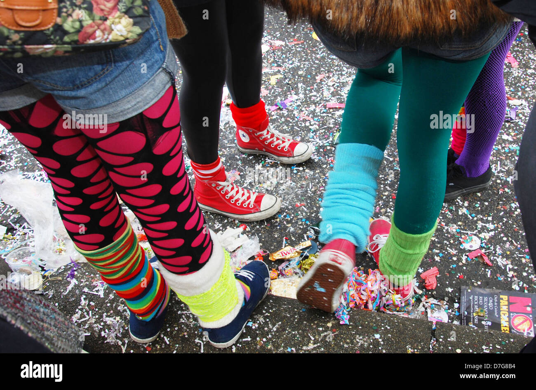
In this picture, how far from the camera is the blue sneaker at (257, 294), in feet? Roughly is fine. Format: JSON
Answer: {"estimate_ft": 4}
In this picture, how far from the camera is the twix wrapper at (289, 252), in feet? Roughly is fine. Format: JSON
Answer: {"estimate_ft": 5}
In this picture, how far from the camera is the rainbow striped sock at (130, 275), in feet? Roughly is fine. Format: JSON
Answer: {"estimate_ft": 4}
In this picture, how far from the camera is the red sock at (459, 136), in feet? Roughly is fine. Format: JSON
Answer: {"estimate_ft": 5}
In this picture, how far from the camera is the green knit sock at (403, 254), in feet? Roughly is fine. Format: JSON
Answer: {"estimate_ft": 4}
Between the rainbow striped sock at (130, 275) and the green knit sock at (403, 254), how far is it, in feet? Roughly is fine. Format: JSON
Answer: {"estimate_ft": 2}
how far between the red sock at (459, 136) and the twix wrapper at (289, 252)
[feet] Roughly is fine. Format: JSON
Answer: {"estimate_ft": 2}
